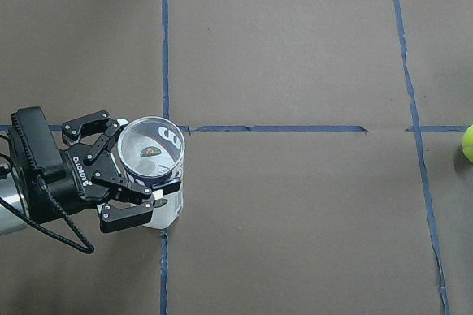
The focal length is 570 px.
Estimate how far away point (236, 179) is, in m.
0.87
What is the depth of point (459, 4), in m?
0.98
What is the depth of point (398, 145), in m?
0.89
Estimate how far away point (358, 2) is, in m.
0.99
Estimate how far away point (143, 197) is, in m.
0.64
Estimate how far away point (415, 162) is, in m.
0.88
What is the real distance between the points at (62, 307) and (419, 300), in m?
0.50
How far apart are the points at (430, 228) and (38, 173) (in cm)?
59.4
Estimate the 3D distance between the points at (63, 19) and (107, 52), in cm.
10.7
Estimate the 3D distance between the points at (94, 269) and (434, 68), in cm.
63.9
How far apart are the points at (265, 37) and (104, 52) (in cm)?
27.2
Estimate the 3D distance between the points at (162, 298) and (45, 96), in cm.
38.1
